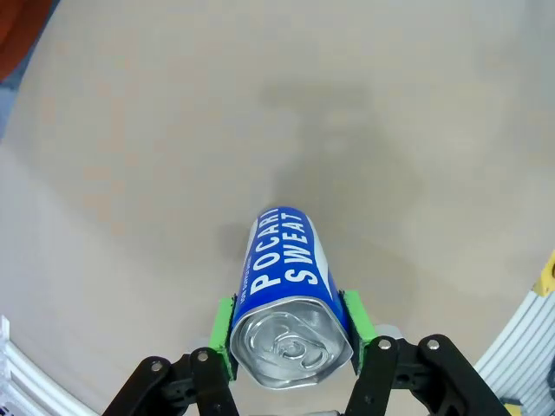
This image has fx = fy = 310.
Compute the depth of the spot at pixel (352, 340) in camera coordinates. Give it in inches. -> About 4.8 inches from the camera.
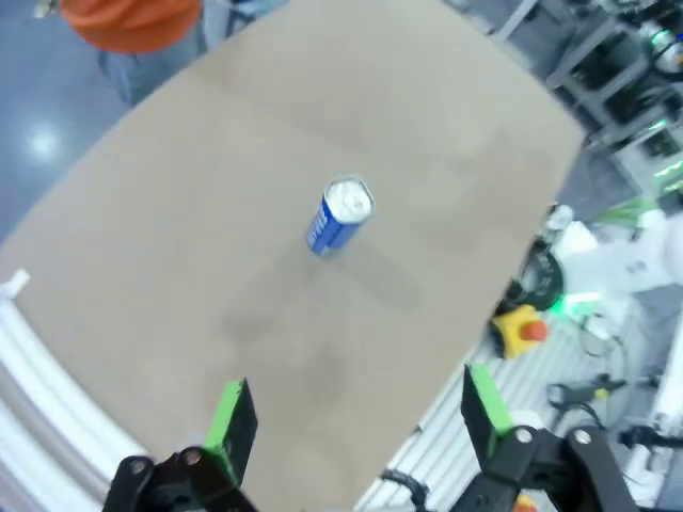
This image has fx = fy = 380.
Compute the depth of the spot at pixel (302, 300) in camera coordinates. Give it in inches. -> About 18.7 inches from the camera.
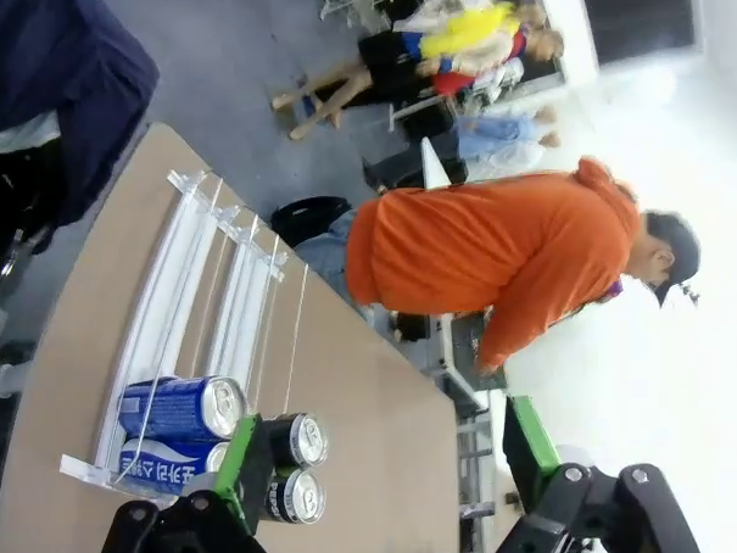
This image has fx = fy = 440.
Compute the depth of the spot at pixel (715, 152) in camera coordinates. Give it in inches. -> About 152.8 inches from the camera.
